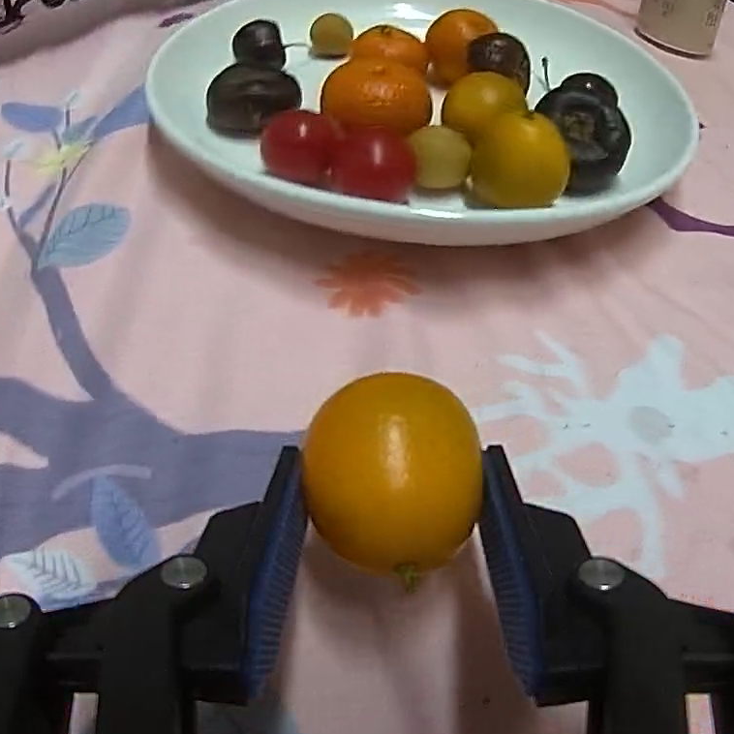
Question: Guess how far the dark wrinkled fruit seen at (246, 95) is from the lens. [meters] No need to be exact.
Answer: 0.23

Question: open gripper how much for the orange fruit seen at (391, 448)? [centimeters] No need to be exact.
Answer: 3

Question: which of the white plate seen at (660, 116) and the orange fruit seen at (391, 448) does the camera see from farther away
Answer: white plate

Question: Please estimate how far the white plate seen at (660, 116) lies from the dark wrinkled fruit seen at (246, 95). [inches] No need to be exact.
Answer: 8

